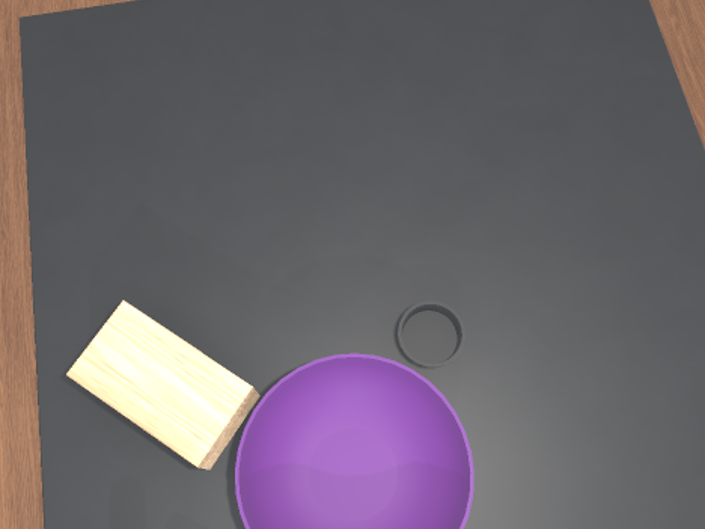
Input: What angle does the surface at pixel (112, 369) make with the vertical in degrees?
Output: 90
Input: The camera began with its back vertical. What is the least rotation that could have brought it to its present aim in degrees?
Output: 72
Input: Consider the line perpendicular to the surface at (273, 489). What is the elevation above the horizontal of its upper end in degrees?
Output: 51
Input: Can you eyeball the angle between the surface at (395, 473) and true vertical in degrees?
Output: 87
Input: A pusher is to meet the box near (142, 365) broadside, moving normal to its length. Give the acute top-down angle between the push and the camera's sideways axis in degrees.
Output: 60
